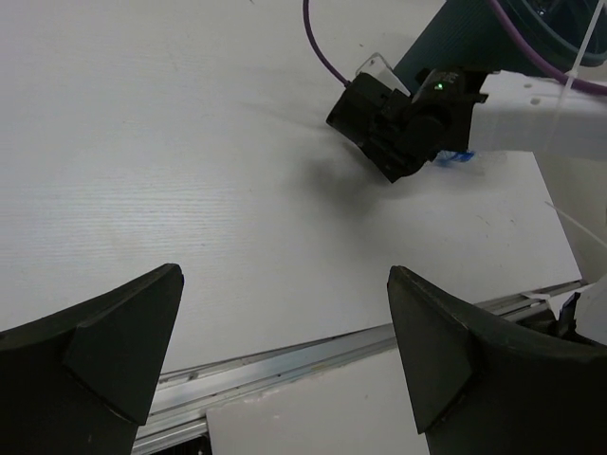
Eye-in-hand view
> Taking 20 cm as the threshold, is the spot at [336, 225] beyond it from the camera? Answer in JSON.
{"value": true}
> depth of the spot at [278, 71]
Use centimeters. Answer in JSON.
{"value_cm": 56.3}
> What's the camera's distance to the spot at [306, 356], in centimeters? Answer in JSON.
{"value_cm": 44.7}
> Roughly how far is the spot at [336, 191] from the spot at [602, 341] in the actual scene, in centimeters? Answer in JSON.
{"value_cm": 38.1}
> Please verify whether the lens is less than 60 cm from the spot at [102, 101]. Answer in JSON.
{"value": true}
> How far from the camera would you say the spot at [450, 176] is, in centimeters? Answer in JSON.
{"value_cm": 64.9}
